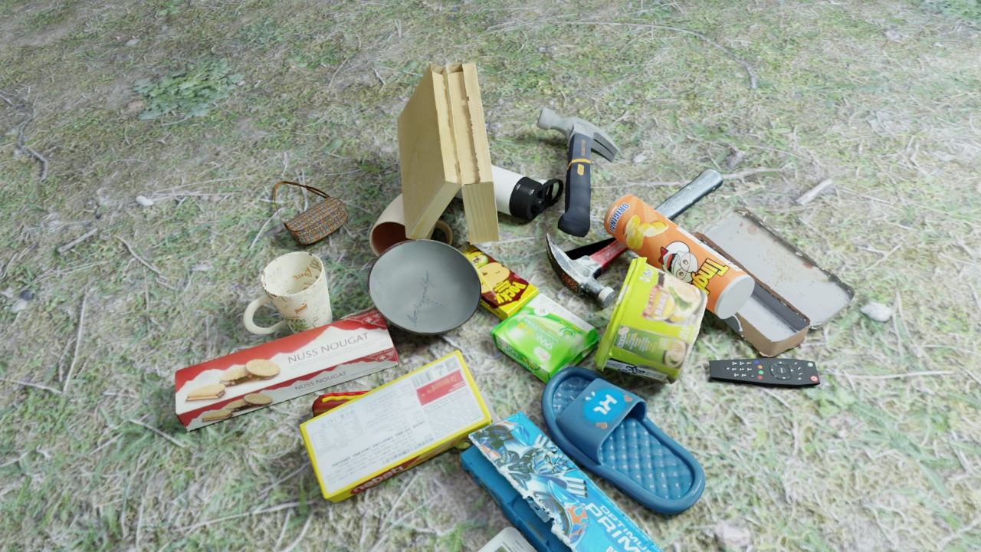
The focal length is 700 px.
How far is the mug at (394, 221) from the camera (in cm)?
104.7
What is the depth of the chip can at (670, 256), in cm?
91.7
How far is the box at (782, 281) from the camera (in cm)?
93.4
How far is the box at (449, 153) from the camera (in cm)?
100.9
